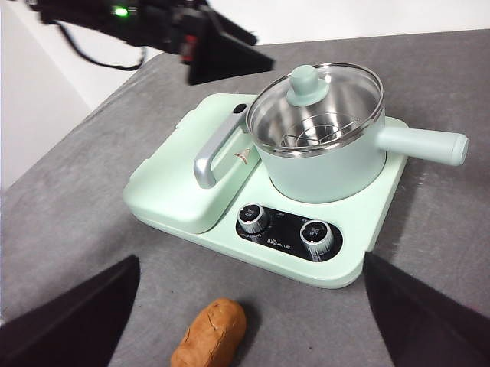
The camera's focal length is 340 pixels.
[INFO] Up/down to aim the fingers at the potato (camera frame): down
[INFO] sideways alignment to the potato: 4.3 centimetres left
[INFO] the steamer lateral side relative to the gripper: right
[INFO] the potato approach-axis distance ahead of gripper: 17.1 centimetres
